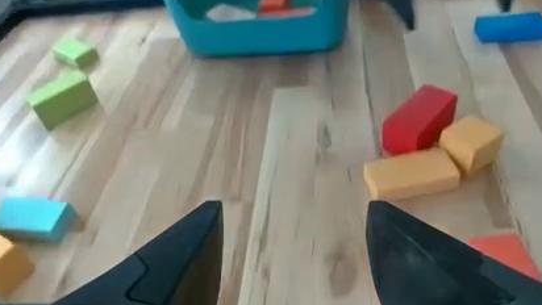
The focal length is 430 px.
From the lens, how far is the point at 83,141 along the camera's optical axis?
1.332 ft

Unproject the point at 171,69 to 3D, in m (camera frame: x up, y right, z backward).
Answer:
(0.094, -0.112, -0.475)

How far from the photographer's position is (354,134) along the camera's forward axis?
0.363 meters

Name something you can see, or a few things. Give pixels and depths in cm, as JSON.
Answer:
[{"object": "red block", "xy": [417, 118], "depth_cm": 32.3}]

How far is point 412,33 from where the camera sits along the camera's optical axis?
46.2 cm

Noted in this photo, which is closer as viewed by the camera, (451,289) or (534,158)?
(451,289)

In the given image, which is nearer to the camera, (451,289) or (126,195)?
(451,289)

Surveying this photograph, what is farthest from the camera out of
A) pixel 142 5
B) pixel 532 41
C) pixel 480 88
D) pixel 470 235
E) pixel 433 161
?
pixel 142 5

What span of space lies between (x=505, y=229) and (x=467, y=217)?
0.024 metres

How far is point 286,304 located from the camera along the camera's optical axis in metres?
0.265

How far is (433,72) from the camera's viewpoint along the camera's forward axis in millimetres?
408

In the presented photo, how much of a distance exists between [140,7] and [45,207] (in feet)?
1.210

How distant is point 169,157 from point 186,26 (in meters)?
0.155

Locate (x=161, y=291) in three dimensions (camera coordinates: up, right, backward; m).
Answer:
(-0.020, -0.016, -0.062)

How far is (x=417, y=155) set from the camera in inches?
12.43

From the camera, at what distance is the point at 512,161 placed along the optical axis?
1.051 ft

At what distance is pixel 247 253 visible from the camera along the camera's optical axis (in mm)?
295

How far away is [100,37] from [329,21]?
12.26 inches
